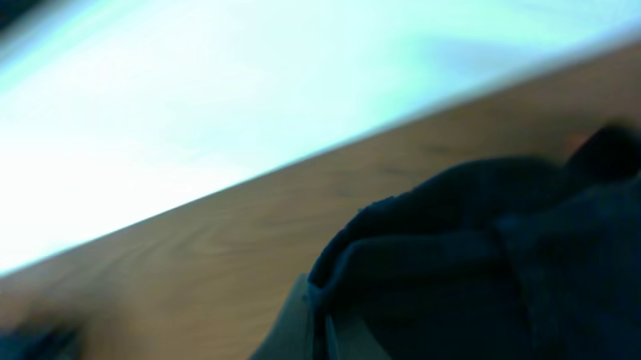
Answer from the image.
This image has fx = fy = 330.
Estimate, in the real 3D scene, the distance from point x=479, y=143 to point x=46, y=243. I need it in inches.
Around 39.0 in.

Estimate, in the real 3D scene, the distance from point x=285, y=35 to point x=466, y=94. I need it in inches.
Around 11.5 in.

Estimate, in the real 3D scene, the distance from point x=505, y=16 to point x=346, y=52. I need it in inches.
Around 8.0 in.

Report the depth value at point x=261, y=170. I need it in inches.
I'd say 24.5 in.

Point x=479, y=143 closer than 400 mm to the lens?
No

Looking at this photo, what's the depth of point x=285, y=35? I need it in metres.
About 0.405 m.

